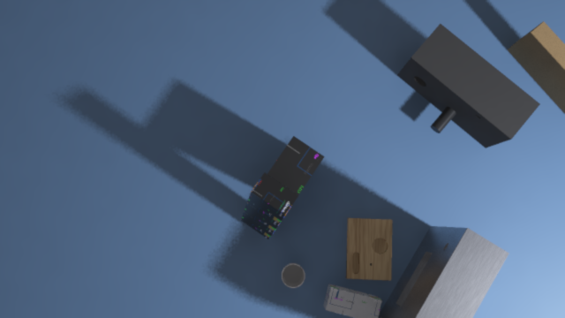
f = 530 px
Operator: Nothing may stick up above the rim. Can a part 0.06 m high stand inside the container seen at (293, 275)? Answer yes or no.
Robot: No.
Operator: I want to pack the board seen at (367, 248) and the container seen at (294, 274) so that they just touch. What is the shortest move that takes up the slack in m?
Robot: 0.08 m.
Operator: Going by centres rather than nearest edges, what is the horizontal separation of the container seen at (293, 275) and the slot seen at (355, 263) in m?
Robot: 0.11 m.
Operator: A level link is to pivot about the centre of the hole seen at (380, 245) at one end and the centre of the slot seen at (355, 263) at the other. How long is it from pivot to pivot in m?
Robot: 0.05 m.
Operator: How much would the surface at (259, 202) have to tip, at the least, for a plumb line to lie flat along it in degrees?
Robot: 16 deg.
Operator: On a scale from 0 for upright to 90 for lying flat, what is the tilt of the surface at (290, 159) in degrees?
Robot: 90 deg.
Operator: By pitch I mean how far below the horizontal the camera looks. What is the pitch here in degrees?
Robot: 84 deg.
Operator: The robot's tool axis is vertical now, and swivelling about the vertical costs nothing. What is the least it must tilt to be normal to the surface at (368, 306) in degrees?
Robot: 0 deg.
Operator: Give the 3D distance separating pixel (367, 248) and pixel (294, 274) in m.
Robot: 0.14 m.
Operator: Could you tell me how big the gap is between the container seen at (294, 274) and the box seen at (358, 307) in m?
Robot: 0.05 m.
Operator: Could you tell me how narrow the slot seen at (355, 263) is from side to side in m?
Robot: 0.01 m.
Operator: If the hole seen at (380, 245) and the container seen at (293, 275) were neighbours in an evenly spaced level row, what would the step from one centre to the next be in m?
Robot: 0.16 m.
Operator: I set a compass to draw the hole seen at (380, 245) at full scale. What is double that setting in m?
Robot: 0.03 m.
